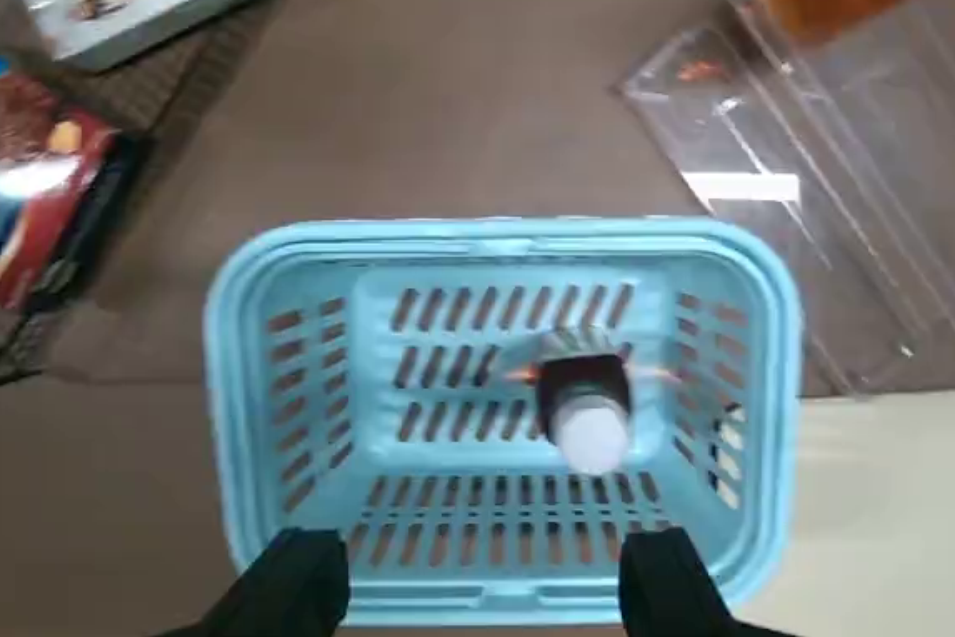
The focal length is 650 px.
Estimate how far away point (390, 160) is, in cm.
50.5
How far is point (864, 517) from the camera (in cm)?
55.3
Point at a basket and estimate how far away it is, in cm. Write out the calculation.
Pixel: (264, 436)
Edges: (213, 425), (796, 419)
Size in pixels = sqrt((796 - 213)^2 + (425 - 419)^2) = 583 px
Physical size: about 32.2 cm
Depth = focal length * physical size / size in pixels = 650 * 32.2 / 583 = 35.9 cm
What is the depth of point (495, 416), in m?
0.538
